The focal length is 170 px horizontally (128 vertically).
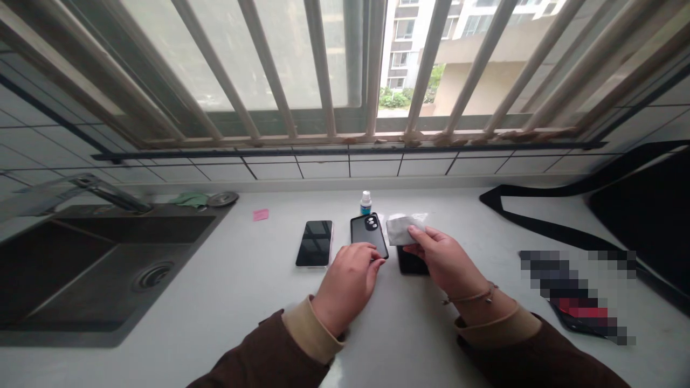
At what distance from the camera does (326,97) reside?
1.216 feet

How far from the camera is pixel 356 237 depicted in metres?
0.404

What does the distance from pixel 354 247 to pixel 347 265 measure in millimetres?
47

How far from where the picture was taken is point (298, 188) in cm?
57.4

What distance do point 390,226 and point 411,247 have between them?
7.8 cm

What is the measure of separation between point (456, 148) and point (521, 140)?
0.153 m

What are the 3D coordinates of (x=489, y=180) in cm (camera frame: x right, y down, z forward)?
(43.9, -5.9, 54.6)

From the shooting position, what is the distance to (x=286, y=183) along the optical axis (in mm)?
561

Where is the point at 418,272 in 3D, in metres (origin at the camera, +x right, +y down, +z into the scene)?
(0.139, 0.209, 0.350)

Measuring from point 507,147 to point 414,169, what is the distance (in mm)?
241

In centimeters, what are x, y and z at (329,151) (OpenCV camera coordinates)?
(-5.7, -15.5, 46.7)

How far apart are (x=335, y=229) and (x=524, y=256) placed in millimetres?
419

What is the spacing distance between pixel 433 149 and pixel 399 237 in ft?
1.077

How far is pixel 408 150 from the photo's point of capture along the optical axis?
46.5 cm

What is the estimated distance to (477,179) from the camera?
0.548 m

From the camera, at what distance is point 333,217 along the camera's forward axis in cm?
47.8

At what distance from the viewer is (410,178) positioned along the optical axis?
552mm

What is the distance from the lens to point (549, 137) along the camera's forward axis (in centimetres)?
43.7
